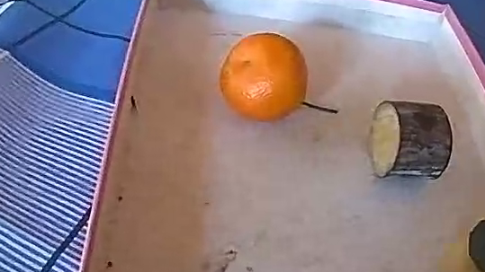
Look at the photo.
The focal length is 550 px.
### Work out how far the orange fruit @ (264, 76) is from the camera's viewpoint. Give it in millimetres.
It's about 244 millimetres away.

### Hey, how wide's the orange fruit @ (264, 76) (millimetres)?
roughly 41 millimetres

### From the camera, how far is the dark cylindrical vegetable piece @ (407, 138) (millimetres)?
Roughly 223 millimetres.

